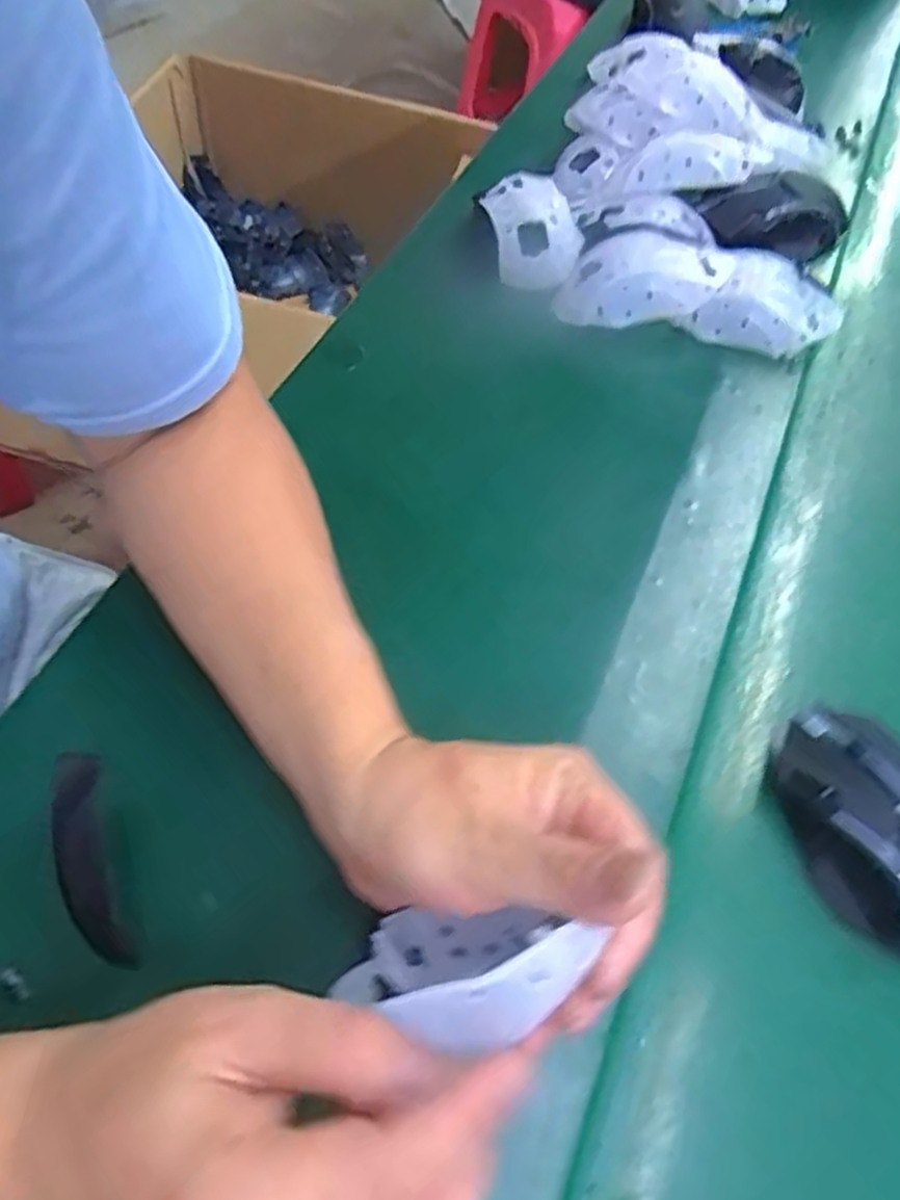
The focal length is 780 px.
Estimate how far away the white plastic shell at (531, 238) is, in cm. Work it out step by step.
Endpoints: (517, 172), (551, 290)
Physical span ≈ 8.6 cm
Span in the image = √((551 − 517)² + (290 − 172)²) = 123 px
Depth = focal length × physical span ÷ span in the image = 780 × 8.6 ÷ 123 = 54.5 cm
